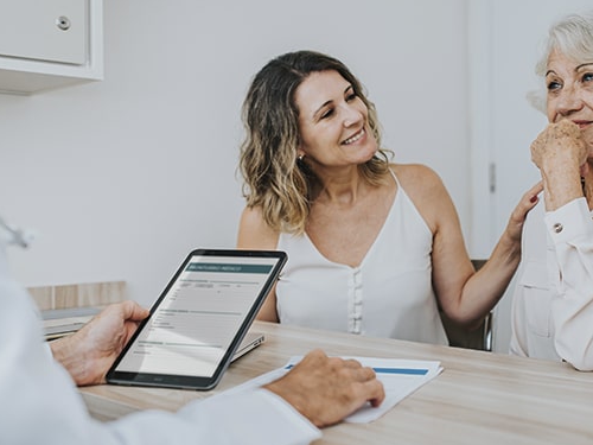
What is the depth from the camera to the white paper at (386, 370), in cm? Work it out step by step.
Edges: (230, 389), (417, 389)
Actual size parallel to the image plane ≈ 26.7 cm
Apparent size = 417 - 230 = 187 px
Focal length ≈ 840 px
Depth = focal length · actual size / apparent size = 840 · 26.7 / 187 = 119.9 cm
